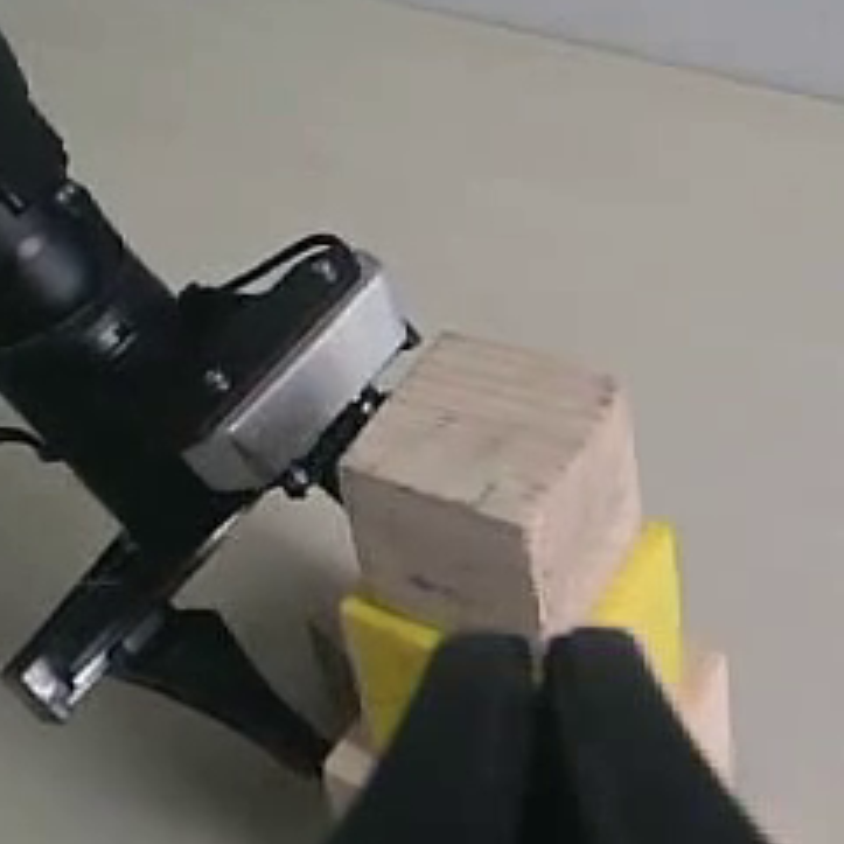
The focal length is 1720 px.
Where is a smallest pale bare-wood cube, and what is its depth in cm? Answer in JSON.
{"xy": [495, 471], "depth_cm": 37.4}
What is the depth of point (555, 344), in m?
0.68
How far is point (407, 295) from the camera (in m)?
0.71
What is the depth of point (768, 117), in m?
0.79
